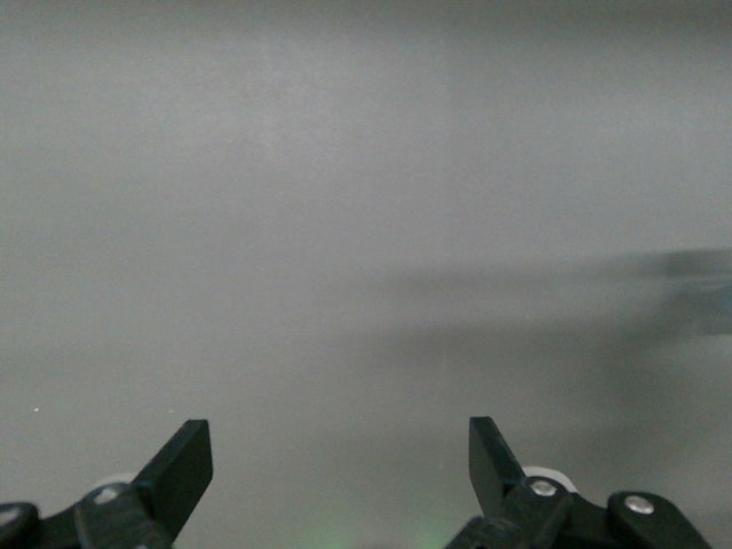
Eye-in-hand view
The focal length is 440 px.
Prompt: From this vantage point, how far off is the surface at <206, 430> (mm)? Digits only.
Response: 150

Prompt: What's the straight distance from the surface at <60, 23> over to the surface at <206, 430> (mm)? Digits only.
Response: 575

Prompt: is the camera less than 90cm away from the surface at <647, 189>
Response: Yes

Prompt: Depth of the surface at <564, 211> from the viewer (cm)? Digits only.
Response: 55.1

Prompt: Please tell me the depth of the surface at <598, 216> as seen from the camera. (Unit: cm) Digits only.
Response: 55.2

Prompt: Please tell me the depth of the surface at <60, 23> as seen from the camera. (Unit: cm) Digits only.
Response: 50.3

